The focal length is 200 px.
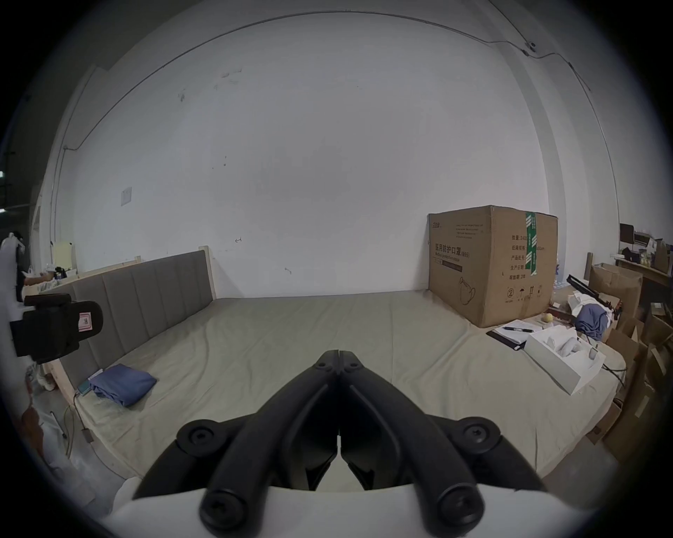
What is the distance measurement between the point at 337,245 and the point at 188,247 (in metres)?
1.119

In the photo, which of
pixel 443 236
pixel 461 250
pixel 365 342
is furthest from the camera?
pixel 443 236

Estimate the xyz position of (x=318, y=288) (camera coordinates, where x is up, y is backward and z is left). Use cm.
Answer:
(-12.0, -127.6, 11.7)

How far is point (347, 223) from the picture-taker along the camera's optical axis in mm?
1204

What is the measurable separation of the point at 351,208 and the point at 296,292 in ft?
2.099

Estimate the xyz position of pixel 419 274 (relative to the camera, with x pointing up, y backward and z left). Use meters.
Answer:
(-0.036, -1.256, -0.555)

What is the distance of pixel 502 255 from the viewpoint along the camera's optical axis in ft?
2.003

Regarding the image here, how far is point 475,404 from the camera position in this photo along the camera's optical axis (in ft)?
1.055

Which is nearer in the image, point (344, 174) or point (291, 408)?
point (291, 408)

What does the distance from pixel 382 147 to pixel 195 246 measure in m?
1.473

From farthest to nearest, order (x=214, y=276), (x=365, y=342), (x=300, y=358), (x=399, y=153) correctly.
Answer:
1. (x=214, y=276)
2. (x=399, y=153)
3. (x=365, y=342)
4. (x=300, y=358)

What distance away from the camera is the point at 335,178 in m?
1.152

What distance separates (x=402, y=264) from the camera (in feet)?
4.086

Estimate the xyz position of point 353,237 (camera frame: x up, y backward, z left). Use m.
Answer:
(0.198, -1.218, -0.108)

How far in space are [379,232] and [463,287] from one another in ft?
1.968

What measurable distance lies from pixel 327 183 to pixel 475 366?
1.176 meters

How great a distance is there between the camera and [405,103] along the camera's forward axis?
40.52 inches

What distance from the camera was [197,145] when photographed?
1.093m

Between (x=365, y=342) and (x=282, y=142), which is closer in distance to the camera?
(x=365, y=342)

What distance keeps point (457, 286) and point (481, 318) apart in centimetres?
24.2

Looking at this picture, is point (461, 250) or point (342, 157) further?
point (342, 157)

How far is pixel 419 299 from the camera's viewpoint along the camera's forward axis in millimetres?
1061

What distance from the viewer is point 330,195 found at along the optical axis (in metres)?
1.172
